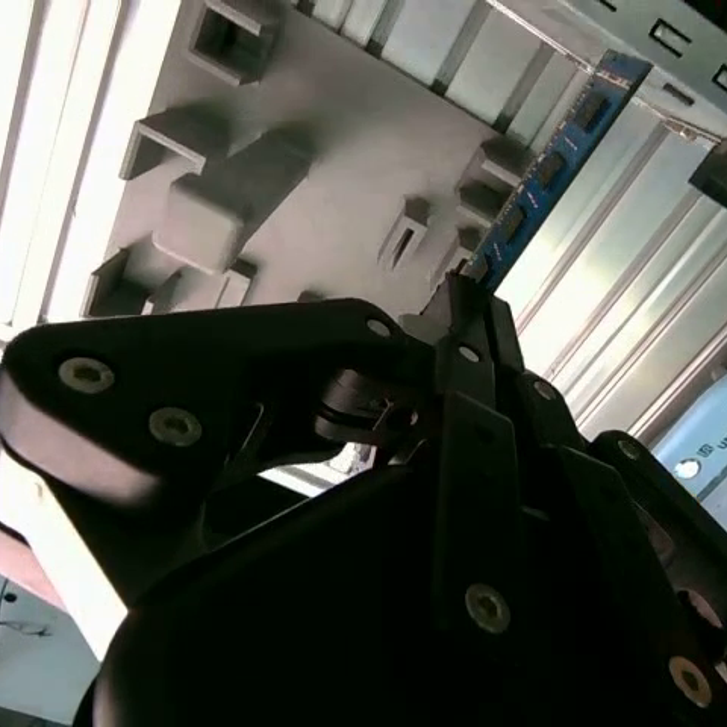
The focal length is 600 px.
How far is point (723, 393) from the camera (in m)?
0.368
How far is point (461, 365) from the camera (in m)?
0.120
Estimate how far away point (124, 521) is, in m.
0.072
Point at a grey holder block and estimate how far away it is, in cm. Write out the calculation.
Location: (185, 132)
Edge pixels: (128, 146), (227, 137)
Size in the image = √((227 − 128)² + (146 − 137)²) = 99 px
Real size ≈ 5.3 cm
Depth = focal length × real size ÷ size in the image = 600 × 5.3 ÷ 99 = 32.1 cm
